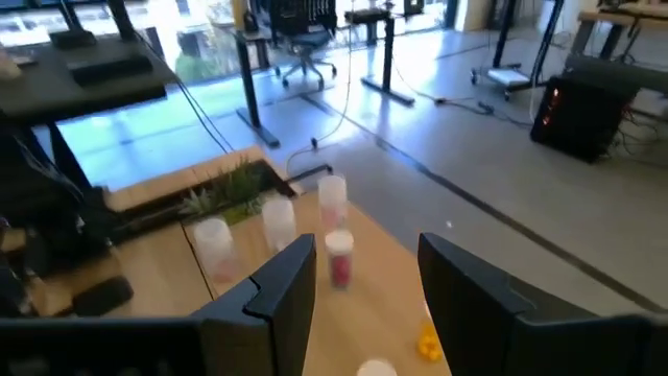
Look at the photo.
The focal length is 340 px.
Operator: Compute the lateral displacement of the white cap seen at (339, 240) from the center of the fingertips.
Robot: 1.2 centimetres to the left
Operator: Compute the distance along the gripper's forward axis from the finger tips to the white cap seen at (339, 240).
Robot: 17.9 centimetres
